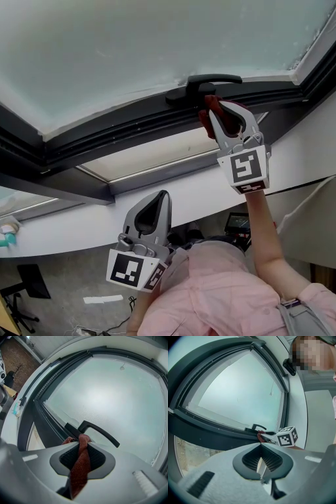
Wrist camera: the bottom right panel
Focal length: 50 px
Given pixel (301,397) and the handle at (255,425), return the one closer to the camera.
[A] pixel (301,397) [B] the handle at (255,425)
Answer: B
Given pixel (262,373) and pixel (239,440), return the one closer to the camera.
[A] pixel (262,373) [B] pixel (239,440)
Answer: B
Given pixel (242,380) and pixel (284,409), return the one closer to the camera.
[A] pixel (284,409) [B] pixel (242,380)
Answer: B
Given pixel (266,440) and pixel (292,434), return the one closer to the camera.
[A] pixel (292,434) [B] pixel (266,440)
Answer: A
